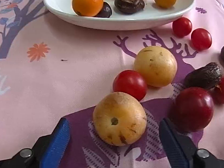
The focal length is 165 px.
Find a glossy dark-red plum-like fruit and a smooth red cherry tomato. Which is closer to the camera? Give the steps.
Glossy dark-red plum-like fruit: pixel (193, 109), depth ≈ 11.5 cm
Smooth red cherry tomato: pixel (129, 85), depth ≈ 13.6 cm
Depths: 11.5 < 13.6
Answer: glossy dark-red plum-like fruit
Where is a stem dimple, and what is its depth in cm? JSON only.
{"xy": [114, 121], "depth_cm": 11.1}
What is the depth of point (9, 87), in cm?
16.0
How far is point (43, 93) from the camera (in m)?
0.16
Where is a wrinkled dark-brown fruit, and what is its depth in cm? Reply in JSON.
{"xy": [203, 76], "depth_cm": 13.1}
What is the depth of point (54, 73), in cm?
17.2
